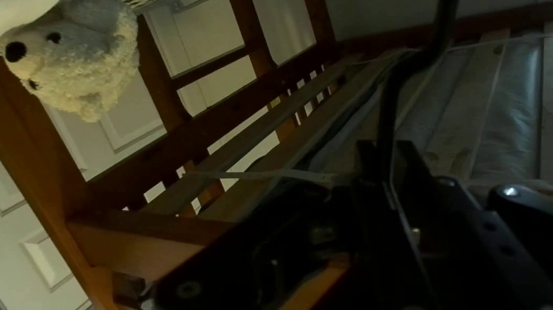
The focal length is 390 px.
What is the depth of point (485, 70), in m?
0.853
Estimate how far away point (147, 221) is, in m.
0.554
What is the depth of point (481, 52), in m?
0.971
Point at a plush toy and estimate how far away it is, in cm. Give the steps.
Location: (71, 51)
Edges: (27, 89), (137, 30)
Size in pixels = sqrt((137 - 27)**2 + (89 - 30)**2) = 125 px
True size ~ 9.7 cm
Distance = focal length * true size / size in pixels = 390 * 9.7 / 125 = 30.3 cm
